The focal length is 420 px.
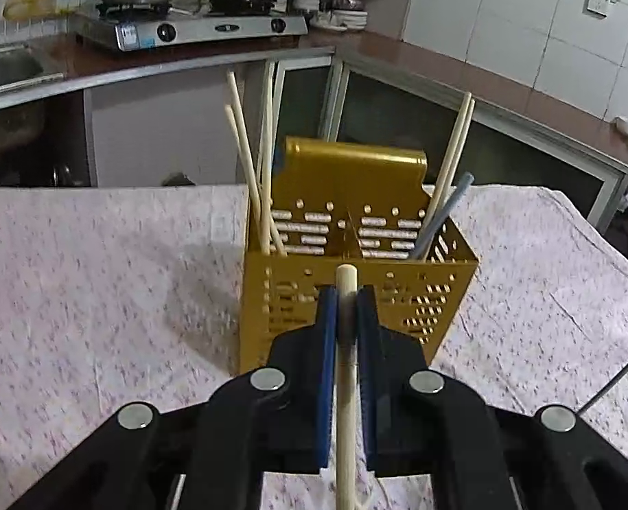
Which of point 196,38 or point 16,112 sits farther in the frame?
point 196,38

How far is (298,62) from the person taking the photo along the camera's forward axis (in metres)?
1.287

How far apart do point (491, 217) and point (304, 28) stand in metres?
1.077

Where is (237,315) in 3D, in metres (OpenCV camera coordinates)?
(-0.068, 0.054, 0.371)

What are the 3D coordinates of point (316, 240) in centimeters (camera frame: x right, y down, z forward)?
(0.2, -1.1, 33.3)

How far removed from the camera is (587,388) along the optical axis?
34.1 cm

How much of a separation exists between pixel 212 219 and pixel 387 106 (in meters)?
1.114

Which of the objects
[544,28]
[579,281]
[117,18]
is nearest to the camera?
[579,281]

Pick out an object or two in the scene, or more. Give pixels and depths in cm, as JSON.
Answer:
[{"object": "grey handle", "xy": [442, 215], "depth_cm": 31.5}, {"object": "pale wooden chopstick", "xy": [344, 479], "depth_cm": 10.6}]

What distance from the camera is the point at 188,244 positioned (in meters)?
0.431

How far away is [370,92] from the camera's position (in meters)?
1.422

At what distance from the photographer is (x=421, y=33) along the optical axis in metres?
1.708

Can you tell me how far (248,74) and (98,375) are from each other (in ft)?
3.742

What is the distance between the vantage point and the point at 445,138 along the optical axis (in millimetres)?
1293

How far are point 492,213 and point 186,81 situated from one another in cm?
89.2

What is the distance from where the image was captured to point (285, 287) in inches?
10.26

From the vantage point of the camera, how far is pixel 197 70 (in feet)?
3.537

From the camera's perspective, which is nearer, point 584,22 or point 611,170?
point 611,170
